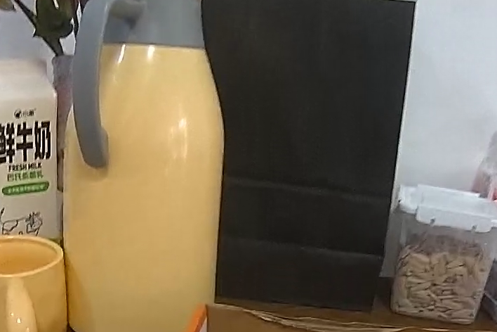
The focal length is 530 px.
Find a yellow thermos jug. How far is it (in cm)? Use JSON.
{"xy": [144, 169], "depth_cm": 39.1}
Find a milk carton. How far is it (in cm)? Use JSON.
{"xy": [20, 155], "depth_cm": 47.2}
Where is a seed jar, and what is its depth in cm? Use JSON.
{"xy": [442, 260], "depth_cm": 53.5}
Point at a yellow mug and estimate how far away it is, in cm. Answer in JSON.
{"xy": [12, 302], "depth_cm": 34.3}
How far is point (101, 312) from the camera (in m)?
0.42
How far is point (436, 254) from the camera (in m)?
0.54
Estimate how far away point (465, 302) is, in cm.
54.3
